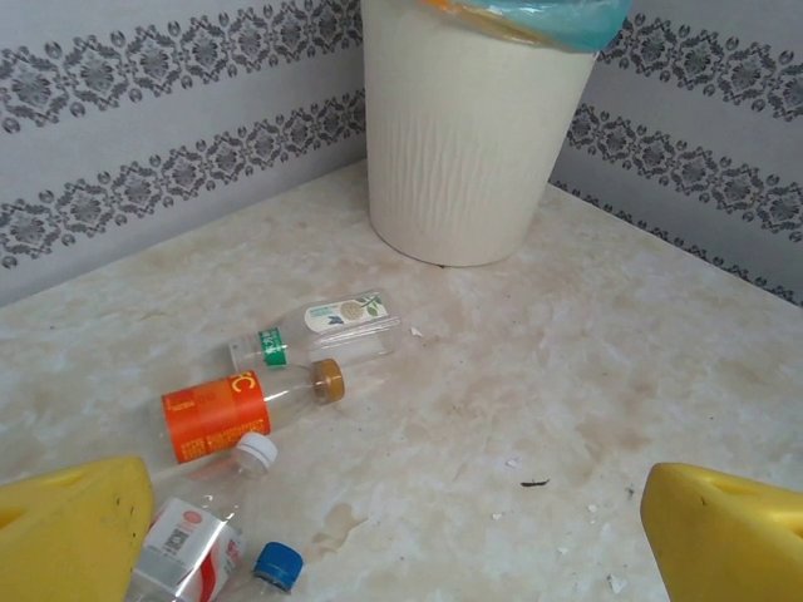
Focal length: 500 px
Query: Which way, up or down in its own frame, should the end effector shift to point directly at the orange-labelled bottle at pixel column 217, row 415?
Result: down
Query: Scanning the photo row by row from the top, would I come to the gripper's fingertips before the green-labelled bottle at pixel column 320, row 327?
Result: no
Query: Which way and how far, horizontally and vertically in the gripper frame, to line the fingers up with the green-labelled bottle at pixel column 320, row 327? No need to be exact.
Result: left: 7 centimetres / down: 15 centimetres
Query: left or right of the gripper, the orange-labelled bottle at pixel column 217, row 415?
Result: left
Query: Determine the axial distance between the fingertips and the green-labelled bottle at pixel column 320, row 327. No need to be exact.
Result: 33 centimetres
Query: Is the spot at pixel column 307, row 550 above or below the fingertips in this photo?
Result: below
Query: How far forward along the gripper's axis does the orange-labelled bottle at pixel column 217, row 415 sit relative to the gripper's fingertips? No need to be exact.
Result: 24 centimetres
